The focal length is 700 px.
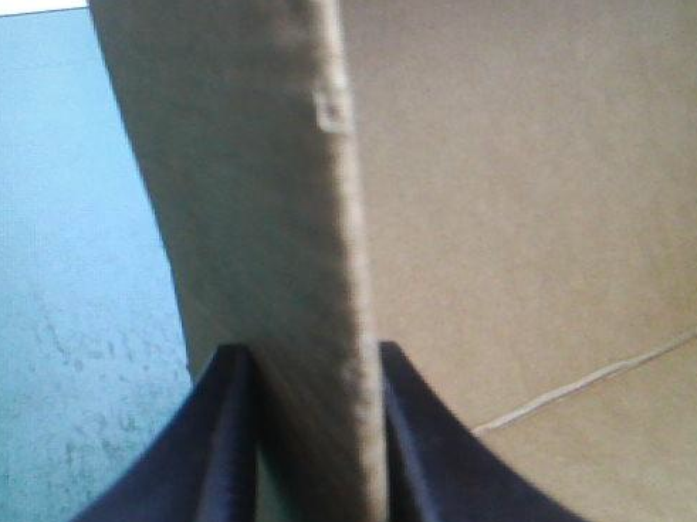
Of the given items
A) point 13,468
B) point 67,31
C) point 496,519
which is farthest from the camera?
point 67,31

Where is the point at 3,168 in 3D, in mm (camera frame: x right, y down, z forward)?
(-227, -61, 448)

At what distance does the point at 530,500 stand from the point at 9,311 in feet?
1.29

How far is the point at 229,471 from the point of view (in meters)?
0.08

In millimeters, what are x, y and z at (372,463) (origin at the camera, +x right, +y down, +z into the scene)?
(3, 26, 94)

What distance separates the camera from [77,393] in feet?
1.29

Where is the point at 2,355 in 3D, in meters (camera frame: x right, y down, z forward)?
(-0.195, 0.053, 0.392)

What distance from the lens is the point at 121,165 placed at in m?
0.47

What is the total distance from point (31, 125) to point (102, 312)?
15.3cm

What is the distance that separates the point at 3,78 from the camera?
483 mm

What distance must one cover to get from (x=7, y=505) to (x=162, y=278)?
0.495 feet

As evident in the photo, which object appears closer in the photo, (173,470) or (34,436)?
(173,470)

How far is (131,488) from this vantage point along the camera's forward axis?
0.252 ft

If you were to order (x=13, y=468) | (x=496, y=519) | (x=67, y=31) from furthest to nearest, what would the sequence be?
(x=67, y=31), (x=13, y=468), (x=496, y=519)

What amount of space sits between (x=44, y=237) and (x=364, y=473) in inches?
15.45

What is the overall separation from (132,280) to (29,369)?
7.9cm

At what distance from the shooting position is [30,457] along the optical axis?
0.37 meters

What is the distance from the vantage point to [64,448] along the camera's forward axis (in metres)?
0.38

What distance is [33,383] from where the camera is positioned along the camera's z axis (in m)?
0.39

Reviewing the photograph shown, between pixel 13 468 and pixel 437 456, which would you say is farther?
pixel 13 468

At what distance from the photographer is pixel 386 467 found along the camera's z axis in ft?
0.30

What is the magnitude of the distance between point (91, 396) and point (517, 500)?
36.3 cm

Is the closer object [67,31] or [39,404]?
[39,404]
